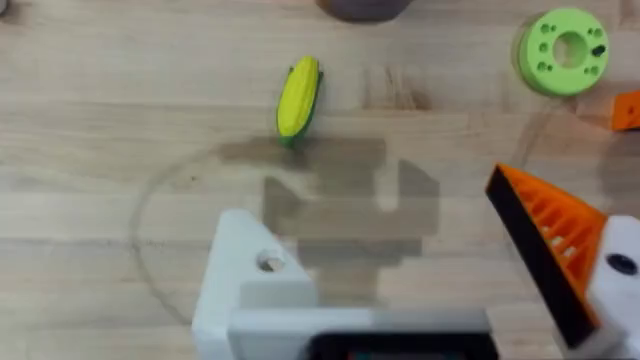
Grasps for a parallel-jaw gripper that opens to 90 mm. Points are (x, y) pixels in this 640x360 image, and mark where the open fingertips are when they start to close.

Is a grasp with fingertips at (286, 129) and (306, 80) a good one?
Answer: No

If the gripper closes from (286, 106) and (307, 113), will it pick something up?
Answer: No

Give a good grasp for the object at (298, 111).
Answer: [[269, 100], [323, 109]]

